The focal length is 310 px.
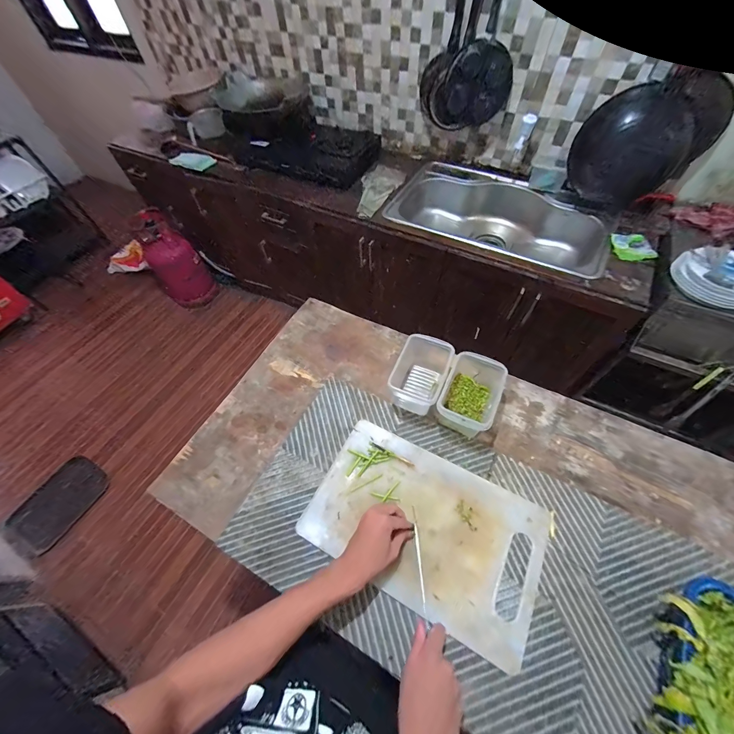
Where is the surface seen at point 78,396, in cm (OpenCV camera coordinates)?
(-162.6, 16.6, 176.2)

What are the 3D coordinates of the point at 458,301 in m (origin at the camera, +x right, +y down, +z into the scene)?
(0.368, -0.264, 1.250)

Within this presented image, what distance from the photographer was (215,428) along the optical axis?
0.697m

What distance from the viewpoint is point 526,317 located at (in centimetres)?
115.9

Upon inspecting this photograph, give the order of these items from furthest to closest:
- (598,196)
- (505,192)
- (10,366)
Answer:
(10,366) > (505,192) > (598,196)

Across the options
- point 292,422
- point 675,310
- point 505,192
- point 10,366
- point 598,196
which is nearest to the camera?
point 292,422

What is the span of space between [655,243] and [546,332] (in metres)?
0.461

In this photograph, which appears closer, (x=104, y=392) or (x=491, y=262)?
(x=491, y=262)

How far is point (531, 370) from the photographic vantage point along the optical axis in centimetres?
123.1

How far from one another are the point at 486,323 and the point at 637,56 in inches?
36.96

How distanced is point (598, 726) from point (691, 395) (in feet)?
3.411

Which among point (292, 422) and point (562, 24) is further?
point (562, 24)

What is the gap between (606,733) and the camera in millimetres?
418

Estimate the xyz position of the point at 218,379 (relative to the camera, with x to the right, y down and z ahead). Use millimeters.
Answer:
(-865, 74, 1817)

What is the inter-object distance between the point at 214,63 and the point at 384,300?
72.44 inches

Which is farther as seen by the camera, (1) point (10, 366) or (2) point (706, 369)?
(1) point (10, 366)

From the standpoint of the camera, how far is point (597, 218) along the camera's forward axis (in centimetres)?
122.1

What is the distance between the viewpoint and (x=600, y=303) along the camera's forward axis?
3.354ft

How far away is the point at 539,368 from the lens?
122.5 centimetres

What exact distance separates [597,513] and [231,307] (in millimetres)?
2106

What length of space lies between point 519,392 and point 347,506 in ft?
1.491

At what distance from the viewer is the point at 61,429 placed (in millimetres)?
1625

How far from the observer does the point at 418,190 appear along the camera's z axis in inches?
57.47
